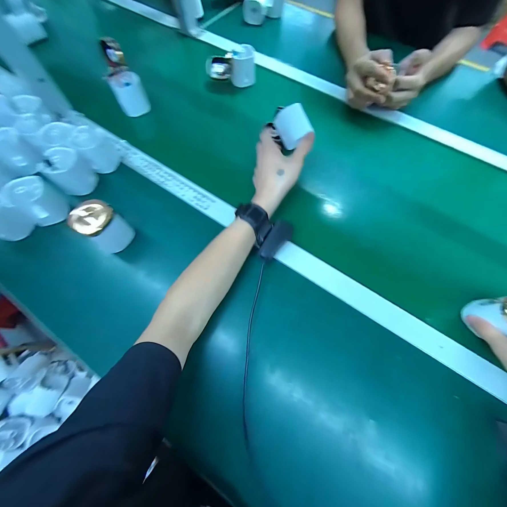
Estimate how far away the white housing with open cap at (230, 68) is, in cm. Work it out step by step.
Edge pixels: (205, 66), (255, 66)
Real span: about 12.0 cm
Span in pixels = 255 - 205 = 50 px
Focal length: about 230 px
Distance from the camera = focal length * real span / span in pixels = 230 * 12.0 / 50 = 55.2 cm
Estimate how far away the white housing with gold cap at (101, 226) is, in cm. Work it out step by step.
Edge pixels: (76, 206), (128, 245)
Real span: about 10.6 cm
Span in pixels = sqrt((128 - 76)^2 + (245 - 206)^2) = 65 px
Distance from the camera = focal length * real span / span in pixels = 230 * 10.6 / 65 = 37.5 cm
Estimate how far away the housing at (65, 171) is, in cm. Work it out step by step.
Edge pixels: (45, 151), (94, 190)
Real span: about 11.5 cm
Span in pixels = sqrt((94 - 45)^2 + (190 - 151)^2) = 63 px
Distance from the camera = focal length * real span / span in pixels = 230 * 11.5 / 63 = 42.0 cm
